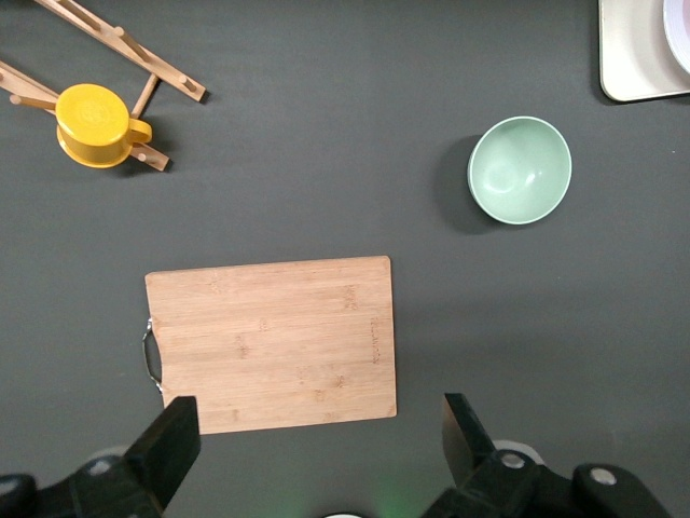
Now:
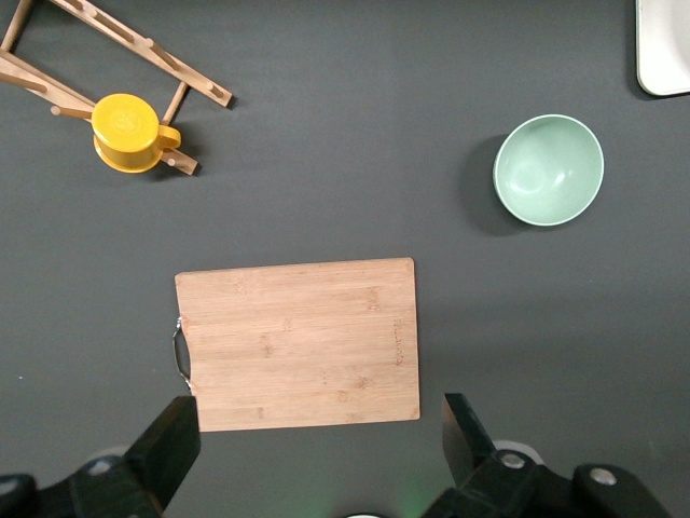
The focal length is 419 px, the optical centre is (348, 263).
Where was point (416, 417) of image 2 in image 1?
[393, 414]
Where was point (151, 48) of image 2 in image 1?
[121, 37]
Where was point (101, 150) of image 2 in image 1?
[66, 143]
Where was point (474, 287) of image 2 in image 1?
[449, 285]
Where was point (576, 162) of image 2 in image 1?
[545, 163]
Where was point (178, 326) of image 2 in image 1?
[148, 328]
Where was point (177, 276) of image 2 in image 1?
[147, 276]
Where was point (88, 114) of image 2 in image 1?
[52, 105]
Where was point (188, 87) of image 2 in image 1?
[158, 80]
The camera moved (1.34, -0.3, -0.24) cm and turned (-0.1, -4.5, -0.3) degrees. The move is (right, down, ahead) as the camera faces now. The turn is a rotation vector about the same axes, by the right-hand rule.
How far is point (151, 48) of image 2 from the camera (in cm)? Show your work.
Match in image 1: (121, 37)
Lens distortion: small
Corrected for the turn = (121, 37) rotated by (0.1, 4.5, 0.3) degrees = (163, 44)
Parallax in x = 163 − 151 = 12 px
Pixels from centre = 163 − 348 = -185 px
Depth = (focal length × move right − pixels from centre × move ahead) / parallax = (419 × 1.34 − (-185) × (-0.24)) / 12 = (561.46 − 44.4) / 12 = 517.06 / 12 = 43.1 cm
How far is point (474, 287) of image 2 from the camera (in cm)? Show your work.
Match in image 1: (449, 285)
Lens distortion: small
Corrected for the turn = (449, 285) rotated by (0.1, 4.5, 0.3) degrees = (484, 285)
Parallax in x = 484 − 474 = 10 px
Pixels from centre = 484 − 348 = 136 px
Depth = (focal length × move right − pixels from centre × move ahead) / parallax = (419 × 1.34 − 136 × (-0.24)) / 10 = (561.46 − (-32.64)) / 10 = 594.1 / 10 = 59.4 cm
